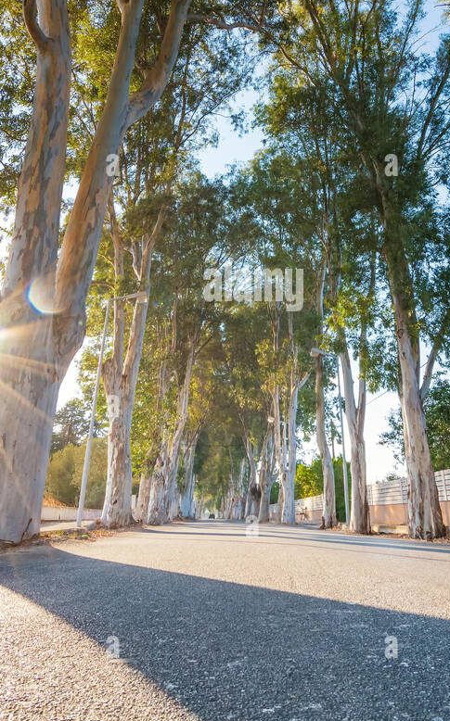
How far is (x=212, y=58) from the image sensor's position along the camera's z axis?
15279 millimetres

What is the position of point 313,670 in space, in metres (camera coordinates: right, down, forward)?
(0.38, 1.31, 2.31)

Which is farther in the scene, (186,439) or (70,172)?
(186,439)

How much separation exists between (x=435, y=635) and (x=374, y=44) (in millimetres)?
17131

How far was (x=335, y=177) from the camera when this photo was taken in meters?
17.3

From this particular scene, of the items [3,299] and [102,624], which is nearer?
[102,624]

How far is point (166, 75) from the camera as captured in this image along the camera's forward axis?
968 cm

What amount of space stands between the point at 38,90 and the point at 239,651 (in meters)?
7.93

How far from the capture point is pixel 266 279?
23463 mm

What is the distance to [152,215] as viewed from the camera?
15666 mm

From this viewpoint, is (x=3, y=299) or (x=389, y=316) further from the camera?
(x=389, y=316)

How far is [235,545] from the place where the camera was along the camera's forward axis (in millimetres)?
9685

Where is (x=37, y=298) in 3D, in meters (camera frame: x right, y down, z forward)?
(-2.51, -0.87, 7.25)

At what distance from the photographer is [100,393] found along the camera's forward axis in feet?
67.8

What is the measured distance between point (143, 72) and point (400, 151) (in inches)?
285

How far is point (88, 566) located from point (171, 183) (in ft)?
45.1

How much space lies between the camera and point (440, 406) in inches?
802

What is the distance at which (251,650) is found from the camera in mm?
2632

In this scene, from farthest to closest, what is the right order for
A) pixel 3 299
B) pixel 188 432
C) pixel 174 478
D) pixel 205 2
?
pixel 188 432, pixel 174 478, pixel 205 2, pixel 3 299

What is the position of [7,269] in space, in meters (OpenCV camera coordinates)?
(-2.97, -1.29, 7.39)

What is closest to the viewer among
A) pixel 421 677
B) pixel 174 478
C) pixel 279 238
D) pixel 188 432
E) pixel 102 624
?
pixel 421 677

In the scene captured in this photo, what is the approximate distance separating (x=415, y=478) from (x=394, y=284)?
16.2 ft

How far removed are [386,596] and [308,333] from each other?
15323mm
